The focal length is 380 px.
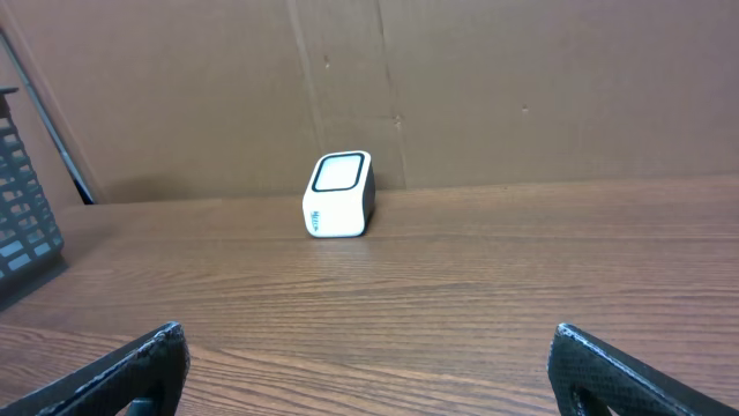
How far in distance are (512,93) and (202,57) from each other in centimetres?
53.0

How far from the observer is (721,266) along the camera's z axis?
1.152 feet

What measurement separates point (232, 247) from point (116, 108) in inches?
18.46

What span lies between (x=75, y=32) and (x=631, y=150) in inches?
39.52

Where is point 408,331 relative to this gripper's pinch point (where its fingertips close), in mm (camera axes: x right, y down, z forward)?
(40, 82, 256)

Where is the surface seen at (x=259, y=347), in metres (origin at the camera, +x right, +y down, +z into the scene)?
(-0.105, 0.138, 0.366)

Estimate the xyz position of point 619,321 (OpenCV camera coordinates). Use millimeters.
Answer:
(215, 98, 315)

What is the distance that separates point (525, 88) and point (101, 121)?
854 mm

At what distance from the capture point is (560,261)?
15.78 inches

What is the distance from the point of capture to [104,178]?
0.89 m

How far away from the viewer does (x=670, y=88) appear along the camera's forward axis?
484 mm

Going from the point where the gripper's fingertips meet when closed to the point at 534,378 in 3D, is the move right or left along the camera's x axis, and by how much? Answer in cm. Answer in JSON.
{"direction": "right", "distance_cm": 12.7}

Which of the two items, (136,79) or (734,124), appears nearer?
(734,124)

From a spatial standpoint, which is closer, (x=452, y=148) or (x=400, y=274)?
(x=400, y=274)

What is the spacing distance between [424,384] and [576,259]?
225 millimetres

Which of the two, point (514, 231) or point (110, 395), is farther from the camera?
point (514, 231)

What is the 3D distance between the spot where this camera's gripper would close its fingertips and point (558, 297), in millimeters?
320

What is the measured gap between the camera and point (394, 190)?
66.8 cm

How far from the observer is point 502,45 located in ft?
1.71

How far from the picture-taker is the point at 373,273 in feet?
1.46

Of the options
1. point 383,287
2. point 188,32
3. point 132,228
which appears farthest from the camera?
point 132,228

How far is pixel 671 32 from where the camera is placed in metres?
0.46

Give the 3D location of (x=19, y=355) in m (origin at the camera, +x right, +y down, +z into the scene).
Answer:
(-0.394, 0.169, 0.422)

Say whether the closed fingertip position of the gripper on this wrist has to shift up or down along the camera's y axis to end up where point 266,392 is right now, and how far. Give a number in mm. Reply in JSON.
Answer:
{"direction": "down", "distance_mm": 122}

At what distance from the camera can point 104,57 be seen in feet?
2.40

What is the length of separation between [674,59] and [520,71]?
0.600 feet

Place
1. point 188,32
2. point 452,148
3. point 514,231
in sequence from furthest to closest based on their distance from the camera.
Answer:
point 188,32
point 452,148
point 514,231
